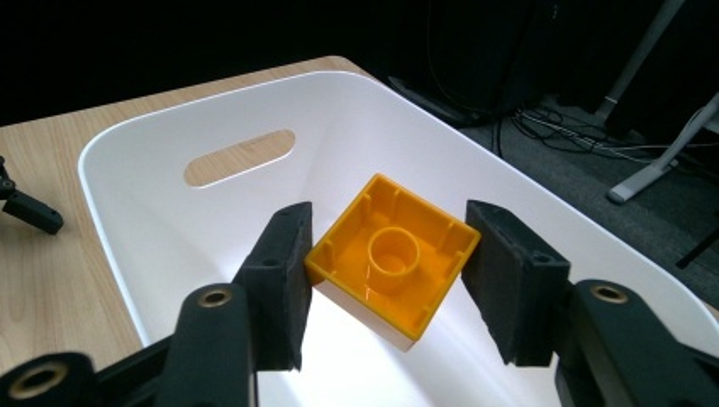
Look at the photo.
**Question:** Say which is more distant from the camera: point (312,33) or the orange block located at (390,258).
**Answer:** point (312,33)

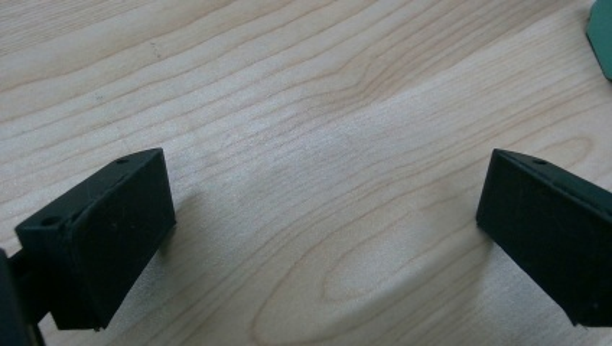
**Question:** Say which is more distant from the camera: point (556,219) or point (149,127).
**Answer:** point (149,127)

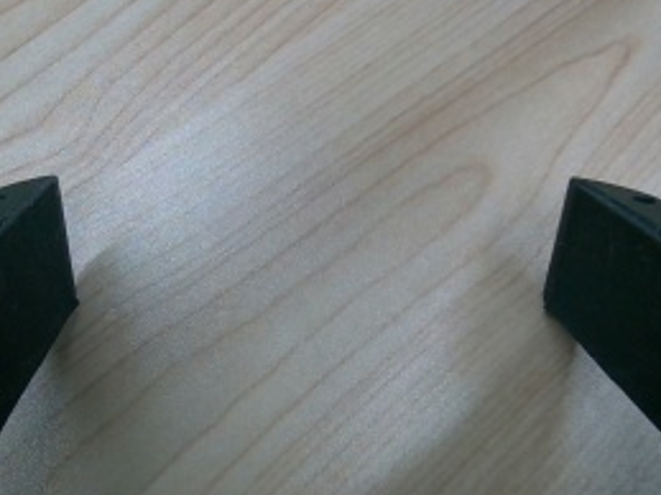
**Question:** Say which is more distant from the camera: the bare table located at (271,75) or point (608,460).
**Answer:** bare table located at (271,75)

